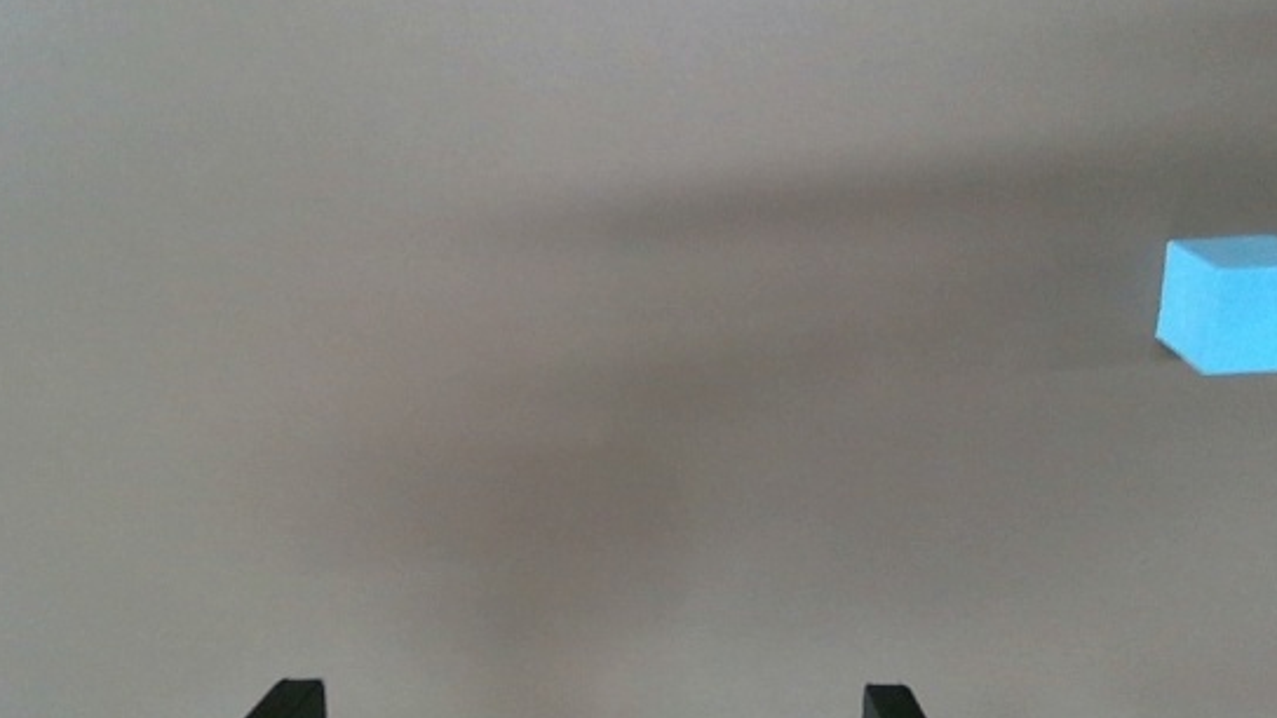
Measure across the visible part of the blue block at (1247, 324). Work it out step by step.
Actual size ~ 7.5 cm
Endpoints: (1247, 238), (1247, 371)
Size in pixels = 371 - 238 = 133 px
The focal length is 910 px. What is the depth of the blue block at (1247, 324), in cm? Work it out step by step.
Depth = focal length * actual size / size in pixels = 910 * 7.5 / 133 = 51.3 cm
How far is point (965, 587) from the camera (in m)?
0.617
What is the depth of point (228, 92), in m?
0.526
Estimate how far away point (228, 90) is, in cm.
52.5
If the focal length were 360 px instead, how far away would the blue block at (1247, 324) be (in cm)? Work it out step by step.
Depth = focal length * actual size / size in pixels = 360 * 7.5 / 133 = 20.3 cm
